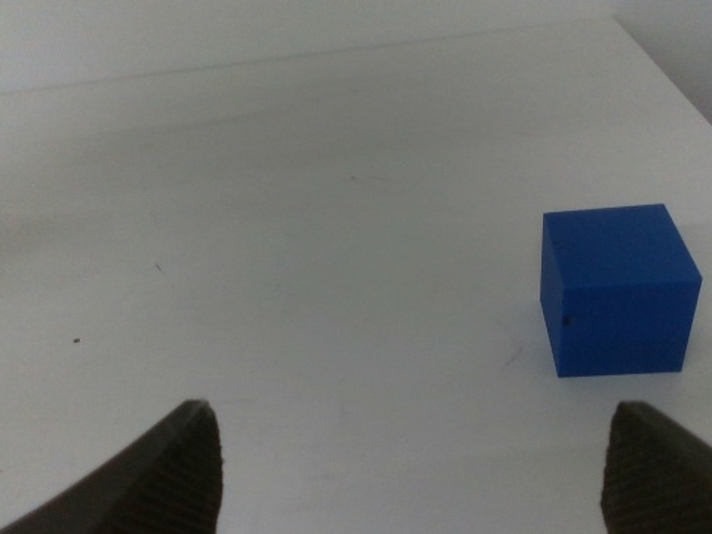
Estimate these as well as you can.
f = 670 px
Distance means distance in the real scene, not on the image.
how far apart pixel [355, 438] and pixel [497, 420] Straight line: 0.059 m.
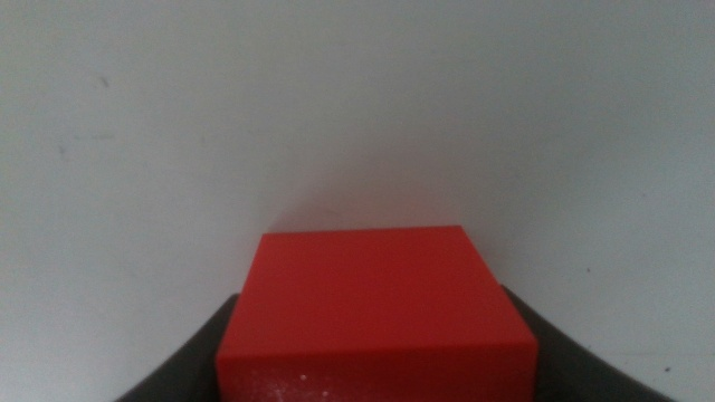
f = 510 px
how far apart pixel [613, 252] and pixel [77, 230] Straight line: 0.133 m.
